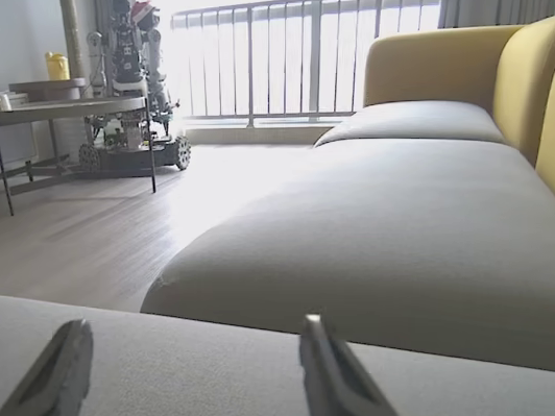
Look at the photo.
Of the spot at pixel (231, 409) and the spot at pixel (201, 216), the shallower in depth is the spot at pixel (231, 409).
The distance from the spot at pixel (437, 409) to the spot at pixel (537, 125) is 1438 mm.
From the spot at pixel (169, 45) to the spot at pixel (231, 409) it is 4179 mm.
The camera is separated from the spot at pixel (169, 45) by 4164 mm.
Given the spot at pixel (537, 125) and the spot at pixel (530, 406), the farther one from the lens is the spot at pixel (537, 125).
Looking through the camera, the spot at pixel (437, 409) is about 322 mm away.
